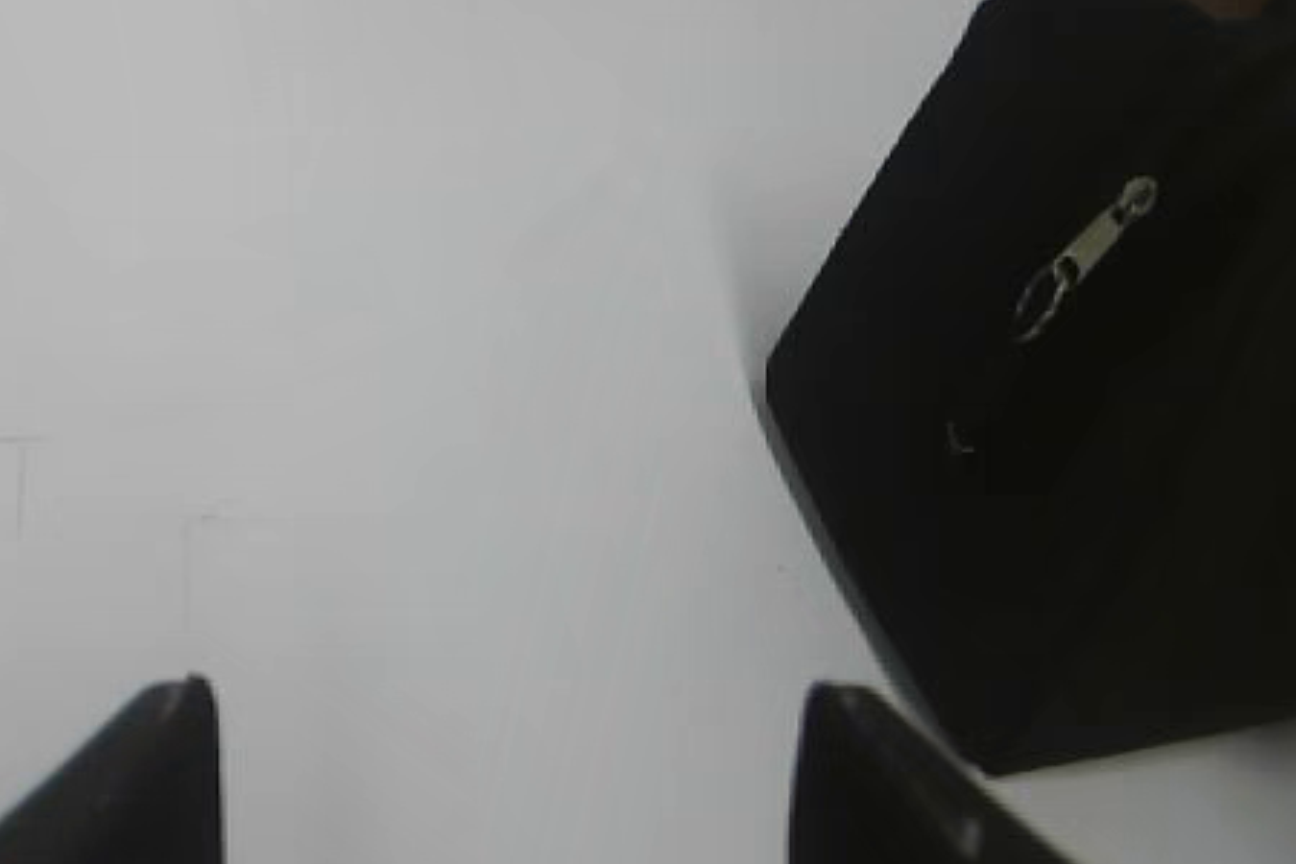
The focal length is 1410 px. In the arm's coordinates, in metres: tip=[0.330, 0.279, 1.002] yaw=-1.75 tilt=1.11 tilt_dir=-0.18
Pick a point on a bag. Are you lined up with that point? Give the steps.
Bag: at (1064, 375)
Where the gripper would land if it went straight down: below the picture
Offset right in the picture ≈ 0.138 m
Offset up in the picture ≈ 0.180 m
Picture right, in the arm's axes = (cos(yaw), sin(yaw)) = (cos(-1.75), sin(-1.75)) = (-0.178, -0.984)
Picture up, in the arm's axes = (-sin(yaw), cos(yaw)) = (0.984, -0.178)
Move = offset right * picture right + offset up * picture up = 0.138 * (-0.178, -0.984) + 0.180 * (0.984, -0.178) = (0.153, -0.168) m
Target = tip + move = (0.330, 0.279) + (0.153, -0.168) = (0.483, 0.111) m
Length of the move = sqrt(0.153^2 + (-0.168)^2) = 0.227 m
Lined up (within 0.02 m)? 0.227 >= 0.02, so no
